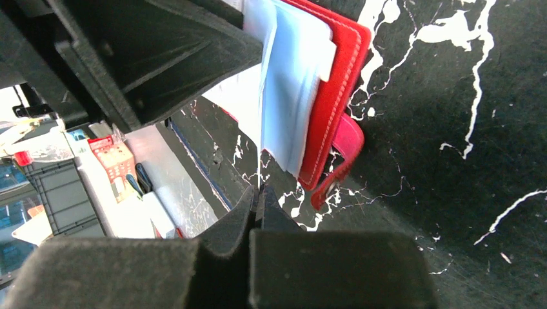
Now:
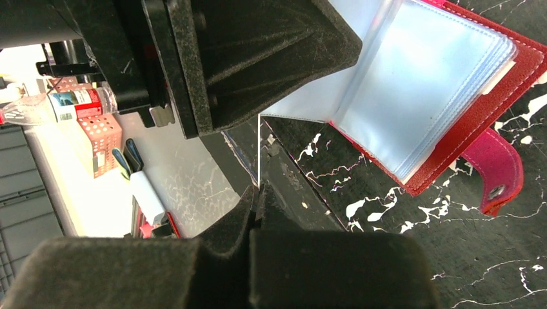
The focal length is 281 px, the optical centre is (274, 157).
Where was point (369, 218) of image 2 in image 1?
[292, 214]
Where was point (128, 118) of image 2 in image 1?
[136, 145]
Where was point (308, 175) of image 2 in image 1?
[243, 177]
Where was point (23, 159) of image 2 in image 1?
[78, 193]
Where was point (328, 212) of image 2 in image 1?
hidden
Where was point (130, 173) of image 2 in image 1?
[142, 194]
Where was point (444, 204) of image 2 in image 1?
[336, 191]
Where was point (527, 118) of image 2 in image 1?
[365, 88]
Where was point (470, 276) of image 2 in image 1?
hidden
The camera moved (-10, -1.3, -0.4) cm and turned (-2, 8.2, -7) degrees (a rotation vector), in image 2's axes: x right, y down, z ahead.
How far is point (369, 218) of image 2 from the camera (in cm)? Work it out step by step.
Same point in image 1: (292, 214)
Lens distortion: small
Without the rotation = (292, 214) rotated by (2, -8.2, 7) degrees = (245, 203)
Parallax in x = 245 - 369 = -124 px
Pixels from centre = 245 - 274 = -29 px
Depth = (focal length × move right - pixels from centre × move ahead) / parallax = (281 × (-10) - (-29) × (-0.4)) / (-124) = (-2810 - 11.6) / (-124) = -2821.6 / (-124) = 22.8 cm
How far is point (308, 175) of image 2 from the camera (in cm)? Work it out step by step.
Same point in image 1: (243, 177)
Lens distortion: small
Without the rotation = (243, 177) rotated by (2, -8.2, 7) degrees = (200, 161)
Parallax in x = 200 - 308 = -108 px
Pixels from centre = 200 - 274 = -74 px
Depth = (focal length × move right - pixels from centre × move ahead) / parallax = (281 × (-10) - (-74) × (-0.4)) / (-108) = (-2810 - 29.6) / (-108) = -2839.6 / (-108) = 26.3 cm
